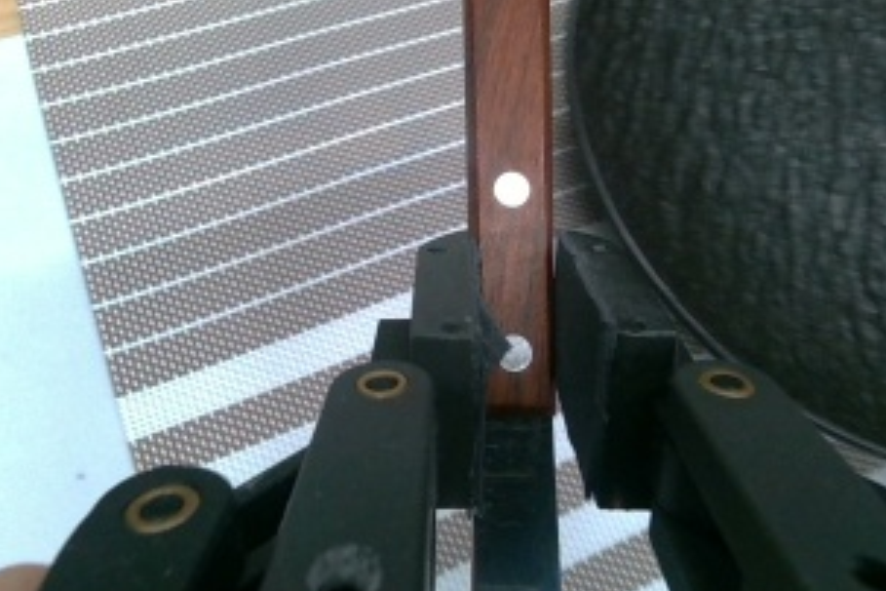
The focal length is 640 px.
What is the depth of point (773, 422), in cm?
6.7
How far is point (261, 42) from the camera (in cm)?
19.4
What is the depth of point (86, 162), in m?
0.176
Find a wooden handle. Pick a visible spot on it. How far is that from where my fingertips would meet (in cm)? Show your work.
Where the fingertips would meet: at (507, 289), depth ≈ 11.2 cm
Wooden handle: at (516, 133), depth ≈ 10.0 cm
Forward = object depth - fingertip depth = 10.0 - 11.2 = -1.2 cm
Right of the fingertips ≈ 0.0 cm
Down from the fingertips ≈ -2.5 cm
Total distance = sqrt(forward^2 + right^2 + down^2) = sqrt((-1.2)^2 + 0.0^2 + (-2.5)^2) = 2.8 cm
